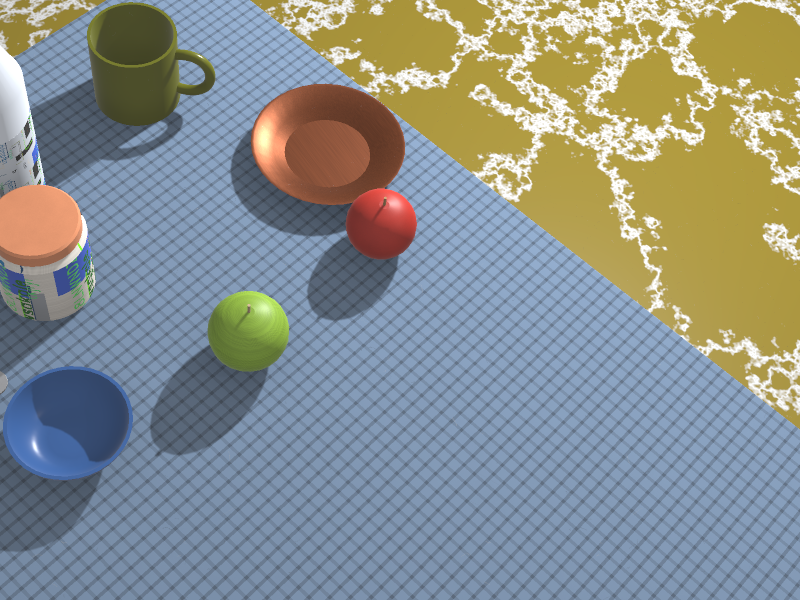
Looking at this photo, what's the depth of the surface at <574, 132>, in cm?
around 225.4 cm
Looking at this photo, what's the depth of the plate at <327, 143>, in cm?
around 124.8 cm
Looking at this photo, what's the depth of the surface at <303, 105>, in cm?
around 125.9 cm
Looking at this photo, what's the depth of the mug at <137, 45>, in cm?
around 125.9 cm
Looking at this photo, what's the depth of the bowl at <67, 423>, in cm?
around 106.4 cm
Looking at this photo, what's the depth of the jar at <44, 253>, in cm?
around 103.9 cm
Does the gap between the lens and the surface at <1, 217> exceed 160 cm? Answer yes or no.
no
Determine whether the surface at <22, 424> is located at a distance greater than 70 cm from the camera. Answer yes or no.
yes
